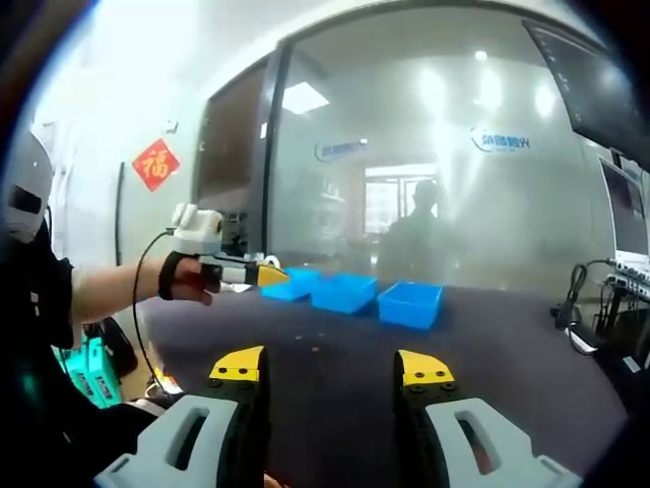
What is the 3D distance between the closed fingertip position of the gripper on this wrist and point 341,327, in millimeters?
276

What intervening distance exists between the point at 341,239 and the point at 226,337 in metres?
0.613

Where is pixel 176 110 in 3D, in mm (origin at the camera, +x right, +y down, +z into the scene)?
(-1352, -1194, 1140)

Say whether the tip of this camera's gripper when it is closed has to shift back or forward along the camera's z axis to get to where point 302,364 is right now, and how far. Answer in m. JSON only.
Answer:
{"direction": "forward", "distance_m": 0.137}

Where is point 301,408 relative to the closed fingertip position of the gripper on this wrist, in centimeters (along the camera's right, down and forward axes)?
(-4.8, 10.9, 5.3)

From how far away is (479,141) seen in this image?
1.825 ft

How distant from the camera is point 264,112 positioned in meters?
0.963

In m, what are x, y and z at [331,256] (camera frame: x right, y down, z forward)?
(-0.018, 0.022, 0.890)

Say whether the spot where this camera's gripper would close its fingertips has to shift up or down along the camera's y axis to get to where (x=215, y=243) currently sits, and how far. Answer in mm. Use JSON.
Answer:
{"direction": "up", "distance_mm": 67}

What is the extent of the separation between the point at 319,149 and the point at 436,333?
0.835 m

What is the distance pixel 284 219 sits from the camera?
0.998m

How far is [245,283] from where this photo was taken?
265mm

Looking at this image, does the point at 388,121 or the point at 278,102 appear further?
the point at 278,102

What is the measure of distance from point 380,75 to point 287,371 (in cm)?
104.9

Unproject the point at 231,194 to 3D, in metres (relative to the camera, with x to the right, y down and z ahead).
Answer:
(-0.694, -0.375, 1.272)

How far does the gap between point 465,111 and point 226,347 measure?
96.6cm

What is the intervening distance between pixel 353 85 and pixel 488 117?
22.96 inches

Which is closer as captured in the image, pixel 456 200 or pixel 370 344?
pixel 370 344

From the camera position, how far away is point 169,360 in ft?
0.697

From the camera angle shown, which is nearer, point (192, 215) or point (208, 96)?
point (192, 215)

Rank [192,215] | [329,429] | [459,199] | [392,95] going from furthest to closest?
[392,95], [459,199], [192,215], [329,429]

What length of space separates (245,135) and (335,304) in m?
1.256

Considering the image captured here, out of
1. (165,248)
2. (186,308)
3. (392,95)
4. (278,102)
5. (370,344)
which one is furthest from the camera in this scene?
(165,248)

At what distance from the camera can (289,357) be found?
0.280 metres

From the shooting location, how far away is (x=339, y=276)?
61.5cm

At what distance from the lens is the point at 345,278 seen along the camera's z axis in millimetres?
612

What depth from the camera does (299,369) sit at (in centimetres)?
25.2
